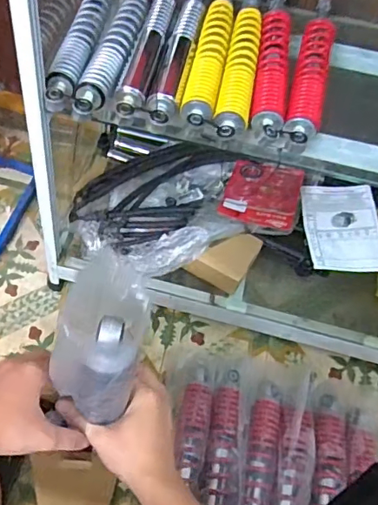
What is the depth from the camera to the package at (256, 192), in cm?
101.8
